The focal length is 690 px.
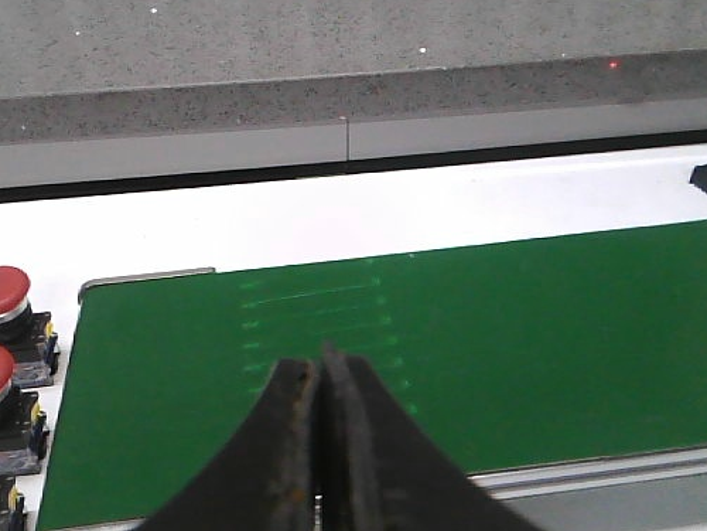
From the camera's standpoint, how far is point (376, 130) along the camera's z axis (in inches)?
22.88

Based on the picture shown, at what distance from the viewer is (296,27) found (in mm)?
596

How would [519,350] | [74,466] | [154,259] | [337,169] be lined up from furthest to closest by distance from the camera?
[337,169] > [154,259] > [519,350] > [74,466]

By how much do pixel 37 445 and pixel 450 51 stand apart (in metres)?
0.410

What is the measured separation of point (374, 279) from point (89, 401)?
16.6 centimetres

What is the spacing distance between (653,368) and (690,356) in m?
0.022

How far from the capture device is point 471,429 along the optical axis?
32.8cm

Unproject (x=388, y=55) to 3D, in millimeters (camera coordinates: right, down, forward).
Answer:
(28, -168, 555)

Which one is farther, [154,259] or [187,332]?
[154,259]

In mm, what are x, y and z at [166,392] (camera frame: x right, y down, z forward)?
(-93, 63, 342)

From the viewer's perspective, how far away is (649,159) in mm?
612

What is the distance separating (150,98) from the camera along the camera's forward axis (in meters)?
0.525

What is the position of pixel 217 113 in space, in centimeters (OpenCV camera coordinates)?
(-10.8, -12.0, 54.3)

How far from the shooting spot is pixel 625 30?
0.584 meters

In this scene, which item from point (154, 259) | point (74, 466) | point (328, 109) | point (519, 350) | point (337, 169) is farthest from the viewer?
point (337, 169)

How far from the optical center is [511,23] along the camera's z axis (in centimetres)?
59.9

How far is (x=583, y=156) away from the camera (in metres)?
0.617

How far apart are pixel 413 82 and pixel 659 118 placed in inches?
8.93

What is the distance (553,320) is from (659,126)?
328 mm

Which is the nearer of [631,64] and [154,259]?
[154,259]

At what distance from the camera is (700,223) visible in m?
0.440

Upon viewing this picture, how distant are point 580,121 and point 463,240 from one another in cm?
16.6

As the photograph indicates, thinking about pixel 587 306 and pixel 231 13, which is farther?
pixel 231 13
